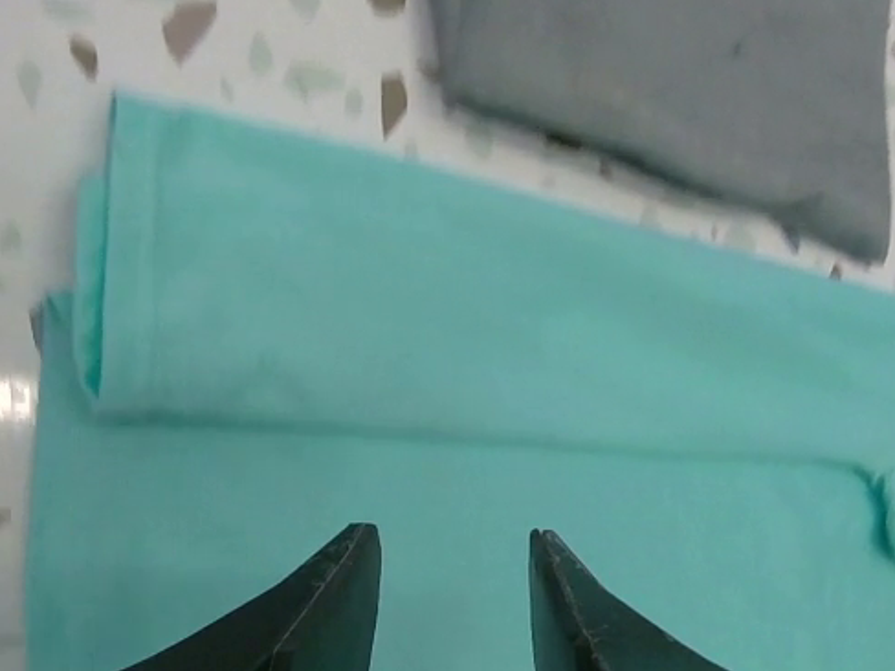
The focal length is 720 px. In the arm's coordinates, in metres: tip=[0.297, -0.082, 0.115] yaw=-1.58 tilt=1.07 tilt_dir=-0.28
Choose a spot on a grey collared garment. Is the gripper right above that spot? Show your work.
Grey collared garment: pixel (740, 87)
Going straight down, the gripper lands at: (326, 540)
Gap right in the picture ≈ 0.183 m
Gap up in the picture ≈ 0.214 m
Picture right, in the arm's axes = (cos(yaw), sin(yaw)) = (cos(-1.58), sin(-1.58)) = (-0.009, -1.000)
Picture up, in the arm's axes = (-sin(yaw), cos(yaw)) = (1.000, -0.009)
Move = gap right × picture right + gap up × picture up = 0.183 × (-0.009, -1.000) + 0.214 × (1.000, -0.009) = (0.212, -0.185) m
New position = tip + move = (0.297, -0.082) + (0.212, -0.185) = (0.509, -0.267) m
Distance to move = √(0.212² + (-0.185)²) = 0.281 m
Lined up (within 0.02 m)? 0.281 ≥ 0.02, so no
